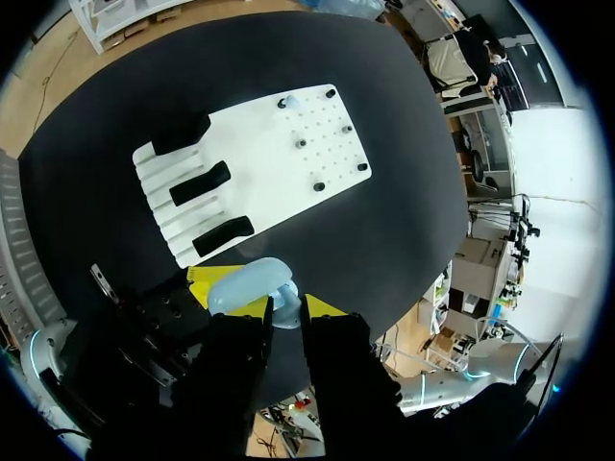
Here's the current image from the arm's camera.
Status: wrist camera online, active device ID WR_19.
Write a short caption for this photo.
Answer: A robot gripper holds a pale blue object over a dark table with a white pegged board on it.
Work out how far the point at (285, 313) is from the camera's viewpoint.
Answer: From the look of it, the point at (285, 313) is 9.9 cm from the camera.
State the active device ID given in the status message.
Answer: The active device ID is WR_19.
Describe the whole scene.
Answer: A gripper with yellow parts holds a rounded, pale blue object above a dark tabletop. On the table lies a white board with ridges and black pieces at one end and small holes and pegs at the other. Around the table is a cluttered workspace with robot arms, boxes and shelves.
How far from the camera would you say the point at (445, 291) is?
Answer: In camera coordinates, the point at (445, 291) has a depth of 132.7 cm.
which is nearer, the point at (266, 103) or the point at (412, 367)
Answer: Between the point at (266, 103) and the point at (412, 367), the one more in the foreground is the point at (266, 103).
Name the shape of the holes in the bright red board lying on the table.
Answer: The board is white, not red; its holes look round.
